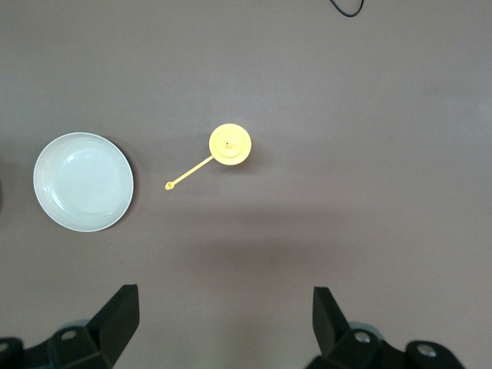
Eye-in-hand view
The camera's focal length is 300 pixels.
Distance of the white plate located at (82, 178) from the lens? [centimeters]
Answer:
It's 60.3 cm away.
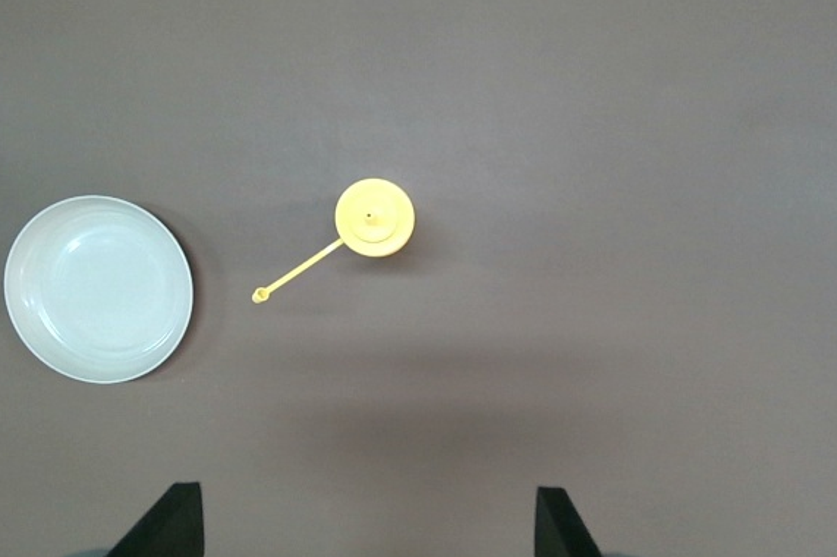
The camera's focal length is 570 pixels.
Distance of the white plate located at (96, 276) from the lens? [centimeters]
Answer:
It's 60.9 cm away.
